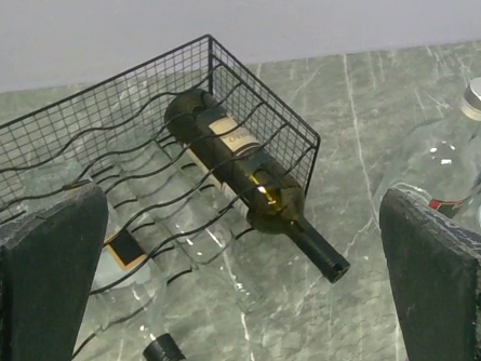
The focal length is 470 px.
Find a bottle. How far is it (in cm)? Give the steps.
Location: (226, 150)
Endpoints: (175, 99), (341, 275)
Size in the image = sqrt((341 - 175)^2 + (275 - 99)^2) = 242 px
Actual size: about 29.4 cm
Depth = focal length * actual size / size in the image = 470 * 29.4 / 242 = 57.1 cm
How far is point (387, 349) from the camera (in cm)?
49.7
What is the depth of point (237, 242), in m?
0.56
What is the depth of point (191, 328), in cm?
49.3
